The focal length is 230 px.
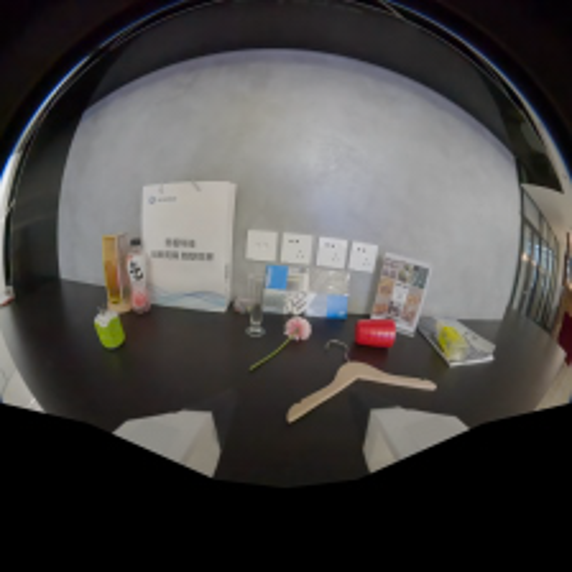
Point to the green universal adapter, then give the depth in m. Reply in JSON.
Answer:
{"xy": [111, 330], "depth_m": 0.345}

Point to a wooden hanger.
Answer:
(351, 374)

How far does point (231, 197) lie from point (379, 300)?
506mm

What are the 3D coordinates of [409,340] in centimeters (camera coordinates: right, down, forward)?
(34.2, 14.8, 53.8)

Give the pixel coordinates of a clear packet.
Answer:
(455, 340)

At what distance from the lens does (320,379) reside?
38.4 cm

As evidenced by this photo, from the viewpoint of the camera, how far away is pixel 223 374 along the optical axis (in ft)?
1.222

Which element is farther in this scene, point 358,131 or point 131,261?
point 358,131

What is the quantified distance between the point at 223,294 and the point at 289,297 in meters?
0.189

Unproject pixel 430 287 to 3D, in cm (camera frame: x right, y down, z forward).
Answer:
(50.4, -0.1, 66.5)

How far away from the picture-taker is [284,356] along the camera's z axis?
1.469 ft

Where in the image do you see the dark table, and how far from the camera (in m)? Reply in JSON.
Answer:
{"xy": [192, 371], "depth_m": 0.363}

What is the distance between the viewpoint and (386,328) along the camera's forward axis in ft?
1.553

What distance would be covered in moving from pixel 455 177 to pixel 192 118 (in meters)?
0.921

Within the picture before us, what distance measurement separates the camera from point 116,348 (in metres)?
0.366

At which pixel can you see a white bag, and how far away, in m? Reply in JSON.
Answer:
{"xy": [190, 243], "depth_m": 0.534}

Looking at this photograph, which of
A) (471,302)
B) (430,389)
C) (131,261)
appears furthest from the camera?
(471,302)

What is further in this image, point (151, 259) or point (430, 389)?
point (151, 259)

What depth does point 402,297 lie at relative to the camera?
0.580m

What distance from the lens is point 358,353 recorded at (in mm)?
472

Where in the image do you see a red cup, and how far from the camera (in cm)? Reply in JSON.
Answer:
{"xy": [374, 333], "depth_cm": 47.7}

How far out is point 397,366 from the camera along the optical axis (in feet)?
1.397

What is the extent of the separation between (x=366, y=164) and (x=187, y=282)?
61.4 cm
